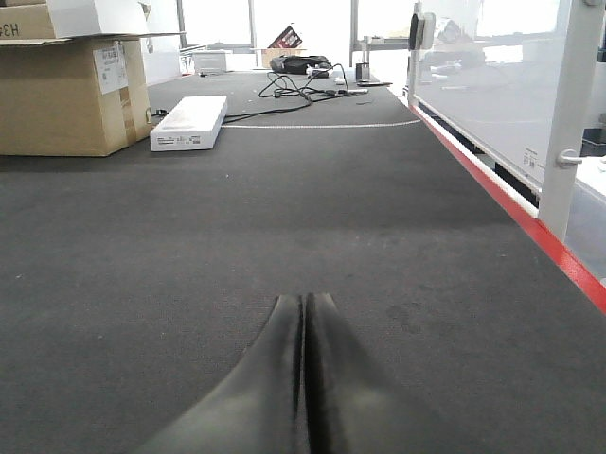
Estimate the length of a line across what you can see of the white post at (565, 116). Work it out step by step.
True size ≈ 3.6 cm
Edges: (554, 115), (583, 119)
Apparent size = √((583 - 554)² + (119 - 115)²) = 29 px
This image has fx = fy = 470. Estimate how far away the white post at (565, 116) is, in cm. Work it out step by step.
Distance = focal length × true size / apparent size = 470 × 3.6 / 29 = 58.3 cm
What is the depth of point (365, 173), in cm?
87.5
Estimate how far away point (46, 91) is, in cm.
98.2
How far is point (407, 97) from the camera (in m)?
1.637
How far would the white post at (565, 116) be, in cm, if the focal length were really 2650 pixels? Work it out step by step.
Distance = focal length × true size / apparent size = 2650 × 3.6 / 29 = 329.0 cm
